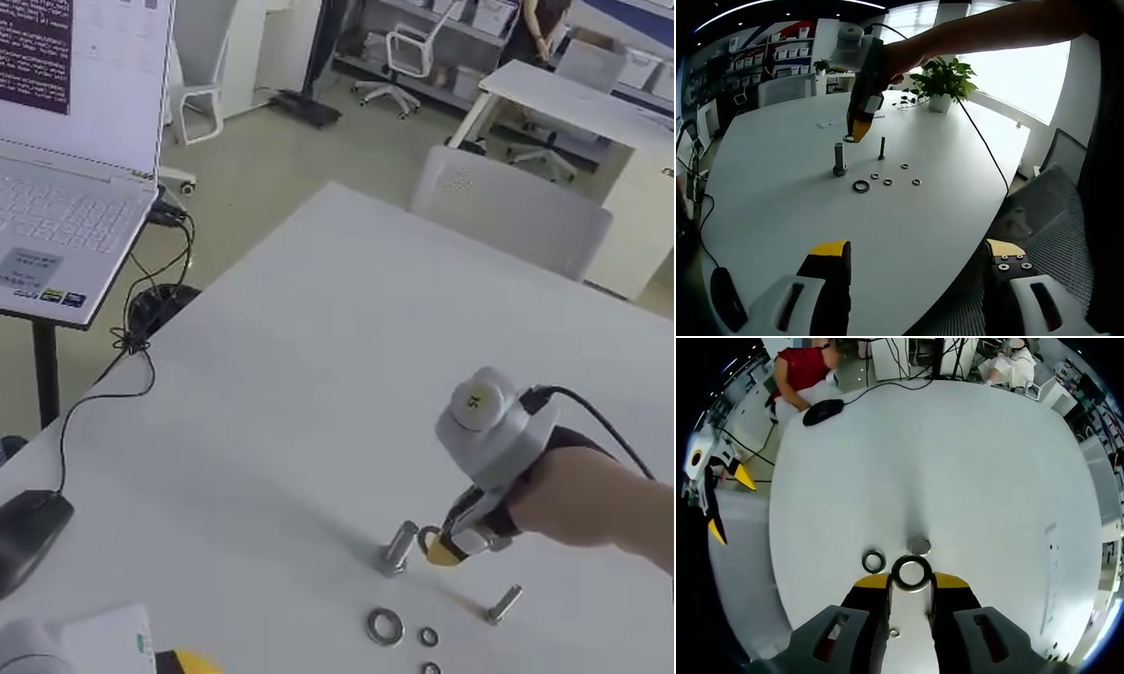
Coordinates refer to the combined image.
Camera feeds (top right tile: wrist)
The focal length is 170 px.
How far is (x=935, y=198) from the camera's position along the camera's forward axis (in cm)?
33.7

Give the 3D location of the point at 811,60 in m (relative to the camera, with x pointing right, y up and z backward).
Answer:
(-2.762, 3.261, -3.829)

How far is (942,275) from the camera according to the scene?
200 mm

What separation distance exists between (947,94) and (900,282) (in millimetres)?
982

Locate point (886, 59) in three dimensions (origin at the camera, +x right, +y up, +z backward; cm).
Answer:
(-2.4, 17.4, -22.8)

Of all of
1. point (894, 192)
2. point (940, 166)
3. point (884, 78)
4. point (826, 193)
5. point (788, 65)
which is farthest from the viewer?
point (788, 65)

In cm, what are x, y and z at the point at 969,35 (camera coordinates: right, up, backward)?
(10.5, 21.4, -18.7)

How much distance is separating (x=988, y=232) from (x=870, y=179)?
0.281 metres

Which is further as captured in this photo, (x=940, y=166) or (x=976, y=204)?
(x=940, y=166)

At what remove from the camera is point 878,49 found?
8.23 inches

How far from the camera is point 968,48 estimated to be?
0.688ft

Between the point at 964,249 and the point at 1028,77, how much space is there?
105.88 inches

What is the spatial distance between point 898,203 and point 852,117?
18.7 centimetres

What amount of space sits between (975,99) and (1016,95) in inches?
27.05

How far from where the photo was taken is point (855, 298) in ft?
0.517

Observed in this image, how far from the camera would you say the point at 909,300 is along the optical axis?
6.47 inches

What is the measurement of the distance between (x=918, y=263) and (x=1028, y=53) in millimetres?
2898

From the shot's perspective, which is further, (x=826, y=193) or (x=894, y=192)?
(x=894, y=192)

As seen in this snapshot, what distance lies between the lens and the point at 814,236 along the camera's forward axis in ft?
0.723

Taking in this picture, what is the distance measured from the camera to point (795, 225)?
0.227 meters

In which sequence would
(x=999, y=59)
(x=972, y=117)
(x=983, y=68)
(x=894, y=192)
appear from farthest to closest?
(x=983, y=68)
(x=999, y=59)
(x=972, y=117)
(x=894, y=192)

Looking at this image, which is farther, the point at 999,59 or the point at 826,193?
the point at 999,59

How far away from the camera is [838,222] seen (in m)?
0.253
